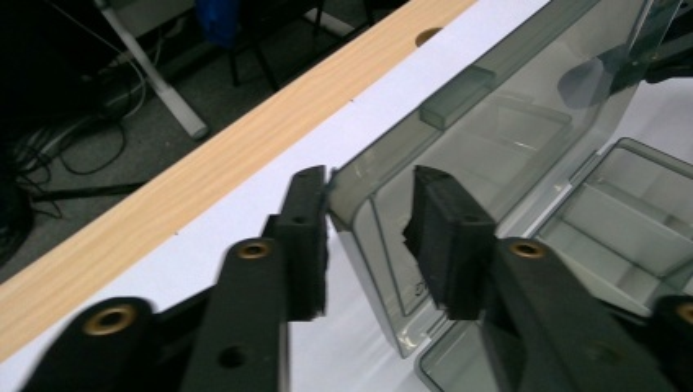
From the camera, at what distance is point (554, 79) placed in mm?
160

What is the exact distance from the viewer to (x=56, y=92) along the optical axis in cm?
132.6

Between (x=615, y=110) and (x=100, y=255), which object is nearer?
(x=615, y=110)

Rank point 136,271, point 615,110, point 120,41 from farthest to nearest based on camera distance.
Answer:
point 120,41 > point 136,271 > point 615,110

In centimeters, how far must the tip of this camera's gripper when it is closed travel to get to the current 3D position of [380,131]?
21.4

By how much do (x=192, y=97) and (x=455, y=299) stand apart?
162.9 cm

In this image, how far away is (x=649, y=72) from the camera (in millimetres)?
207

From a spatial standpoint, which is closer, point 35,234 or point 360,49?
point 360,49

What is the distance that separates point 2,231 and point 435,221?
1.56 metres

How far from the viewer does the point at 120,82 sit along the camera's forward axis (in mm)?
1602

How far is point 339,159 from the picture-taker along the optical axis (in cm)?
30.7

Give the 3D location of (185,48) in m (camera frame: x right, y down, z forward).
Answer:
(-0.773, -0.710, 1.692)

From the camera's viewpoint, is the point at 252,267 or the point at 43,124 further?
the point at 43,124

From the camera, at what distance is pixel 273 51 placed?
61.47 inches

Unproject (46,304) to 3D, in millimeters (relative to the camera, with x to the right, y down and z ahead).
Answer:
(-253, 92, 297)

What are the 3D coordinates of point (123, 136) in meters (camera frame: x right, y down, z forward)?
(-0.893, -0.239, 1.410)

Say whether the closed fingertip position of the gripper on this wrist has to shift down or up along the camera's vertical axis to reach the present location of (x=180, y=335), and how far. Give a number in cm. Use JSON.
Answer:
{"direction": "down", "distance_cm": 2.5}

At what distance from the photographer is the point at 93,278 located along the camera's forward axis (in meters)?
0.30

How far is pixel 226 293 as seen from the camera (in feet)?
0.20

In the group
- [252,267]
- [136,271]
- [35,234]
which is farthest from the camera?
[35,234]

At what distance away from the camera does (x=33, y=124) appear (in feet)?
4.71

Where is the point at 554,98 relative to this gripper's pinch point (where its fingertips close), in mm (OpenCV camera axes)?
(91, -49, 59)

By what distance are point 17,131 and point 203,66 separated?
2.571 ft

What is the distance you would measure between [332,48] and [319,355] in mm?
1480

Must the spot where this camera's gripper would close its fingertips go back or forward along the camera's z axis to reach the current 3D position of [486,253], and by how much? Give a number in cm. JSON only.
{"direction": "back", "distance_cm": 3.3}

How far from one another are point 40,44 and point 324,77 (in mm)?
1330

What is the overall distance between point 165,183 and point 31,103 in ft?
4.77
